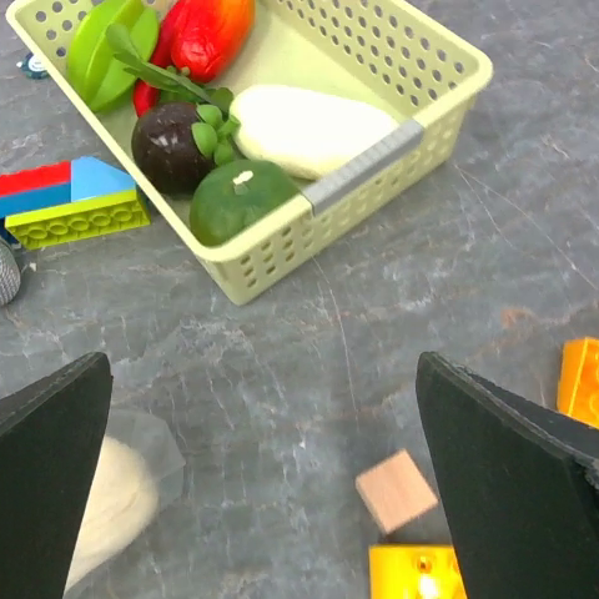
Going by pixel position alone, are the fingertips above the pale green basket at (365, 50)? no
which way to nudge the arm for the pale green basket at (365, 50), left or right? right
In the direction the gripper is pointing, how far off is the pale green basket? 32.0 centimeters
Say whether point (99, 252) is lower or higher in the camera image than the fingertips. higher
